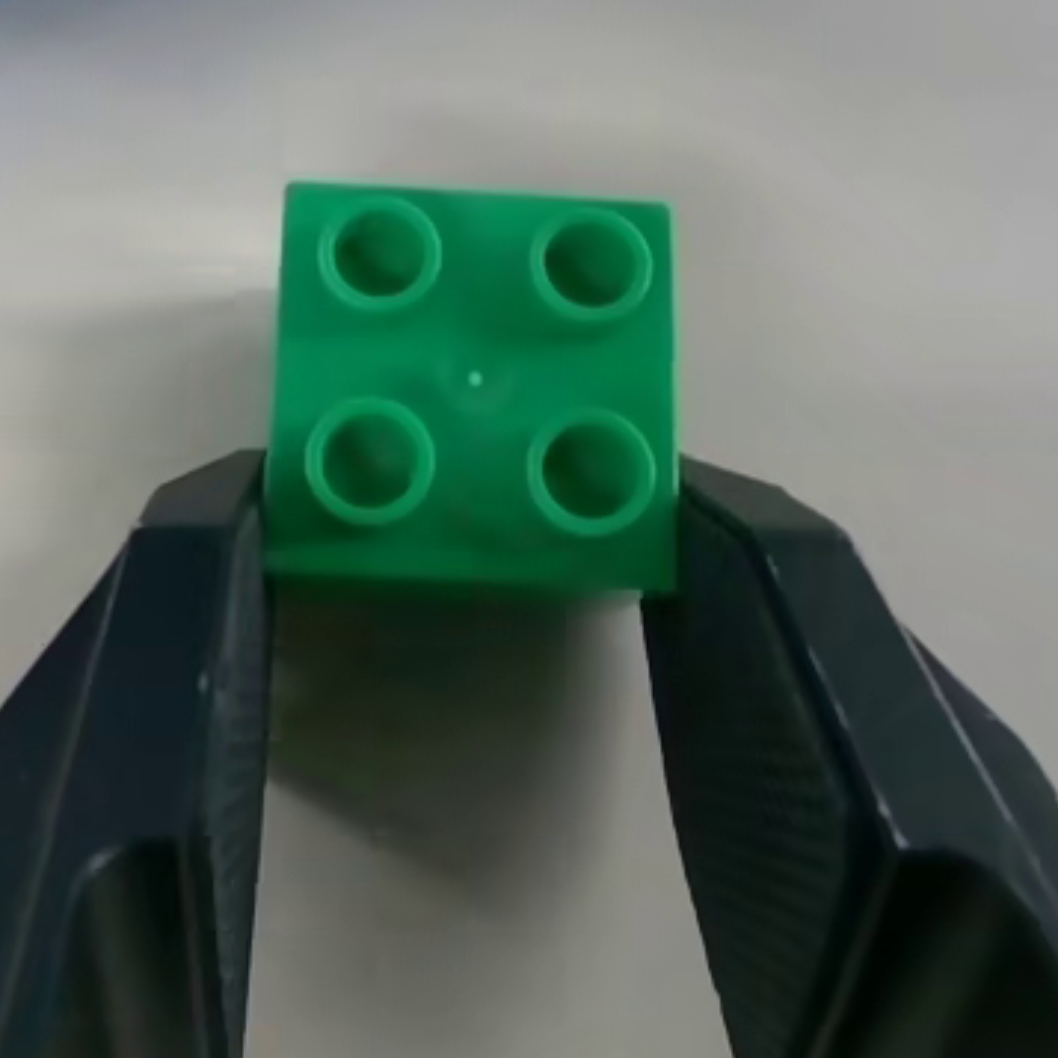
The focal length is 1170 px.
the small green square plastic brick grasp width	3.0 centimetres.
